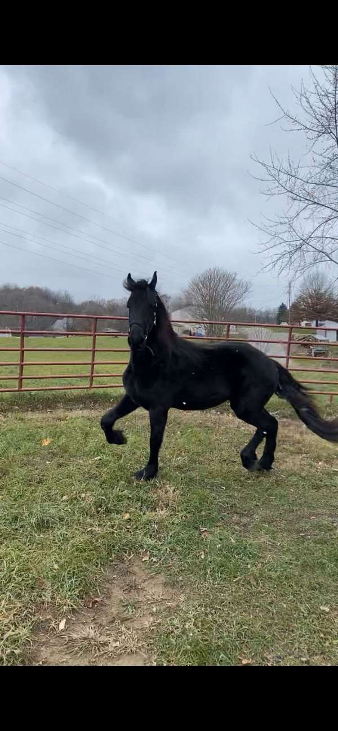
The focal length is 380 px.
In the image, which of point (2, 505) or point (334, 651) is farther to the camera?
point (2, 505)

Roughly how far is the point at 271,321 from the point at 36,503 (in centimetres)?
2369

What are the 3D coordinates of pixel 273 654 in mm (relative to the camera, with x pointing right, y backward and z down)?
(554, -2031, 1533)

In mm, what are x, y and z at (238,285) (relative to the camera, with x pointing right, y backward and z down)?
(4378, -24094, -5034)

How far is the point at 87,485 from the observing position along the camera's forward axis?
3.67 m

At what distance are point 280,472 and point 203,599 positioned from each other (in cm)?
254

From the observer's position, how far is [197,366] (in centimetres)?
407

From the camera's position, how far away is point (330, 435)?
12.9 ft

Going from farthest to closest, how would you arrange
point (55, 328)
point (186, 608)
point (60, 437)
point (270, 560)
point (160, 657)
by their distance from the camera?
point (55, 328)
point (60, 437)
point (270, 560)
point (186, 608)
point (160, 657)

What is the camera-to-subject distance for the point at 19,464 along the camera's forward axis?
4.12 meters

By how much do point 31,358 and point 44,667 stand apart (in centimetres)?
2270

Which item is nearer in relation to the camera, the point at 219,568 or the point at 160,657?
the point at 160,657

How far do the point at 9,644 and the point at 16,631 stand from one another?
8 centimetres

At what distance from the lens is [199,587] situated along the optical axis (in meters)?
2.51

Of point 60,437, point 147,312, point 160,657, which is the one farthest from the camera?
point 60,437

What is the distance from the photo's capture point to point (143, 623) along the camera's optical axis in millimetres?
2191

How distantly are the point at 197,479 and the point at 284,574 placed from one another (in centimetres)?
166

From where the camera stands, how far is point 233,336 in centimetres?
1221

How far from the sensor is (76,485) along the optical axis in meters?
3.63

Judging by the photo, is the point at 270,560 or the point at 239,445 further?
the point at 239,445

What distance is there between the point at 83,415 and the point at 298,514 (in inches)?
154

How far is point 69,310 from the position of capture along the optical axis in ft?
76.5

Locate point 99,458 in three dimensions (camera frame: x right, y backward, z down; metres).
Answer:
(-0.79, -4.34, 1.06)
